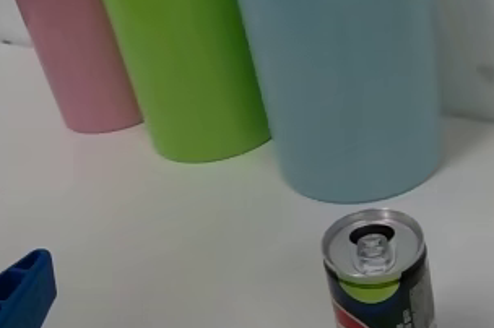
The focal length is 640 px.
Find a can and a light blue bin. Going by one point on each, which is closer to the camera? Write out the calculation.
Can: pixel (379, 276), depth ≈ 30.0 cm
Light blue bin: pixel (338, 20), depth ≈ 45.2 cm
Compare the depths: 30.0 < 45.2
Answer: can
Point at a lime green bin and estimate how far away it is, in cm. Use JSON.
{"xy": [171, 2], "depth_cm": 55.1}
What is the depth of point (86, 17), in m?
0.66
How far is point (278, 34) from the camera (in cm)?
47.2
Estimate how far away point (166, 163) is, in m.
0.63
